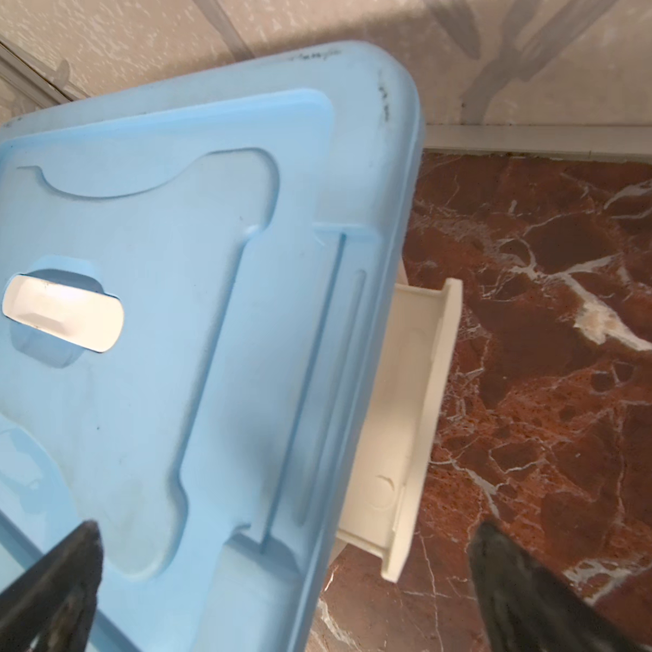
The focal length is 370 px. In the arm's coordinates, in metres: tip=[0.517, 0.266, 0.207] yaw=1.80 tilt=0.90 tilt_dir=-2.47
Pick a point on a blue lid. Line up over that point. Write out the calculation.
Blue lid: pixel (209, 195)
Going straight down, the gripper lands at: (300, 529)
Offset right in the image ≈ -0.038 m
Offset up in the image ≈ 0.119 m
Image right, in the arm's axes = (cos(yaw), sin(yaw)) = (cos(1.80), sin(1.80)) = (-0.227, 0.974)
Image up, in the arm's axes = (-sin(yaw), cos(yaw)) = (-0.974, -0.227)
Move = offset right * image right + offset up * image up = -0.038 * (-0.227, 0.974) + 0.119 * (-0.974, -0.227) = (-0.107, -0.064) m
Goal = tip + move = (0.517, 0.266) + (-0.107, -0.064) = (0.410, 0.202) m
Distance to move = sqrt((-0.107)^2 + (-0.064)^2) = 0.125 m
Lined up to begin with (within 0.02 m)? 0.125 >= 0.02, so no
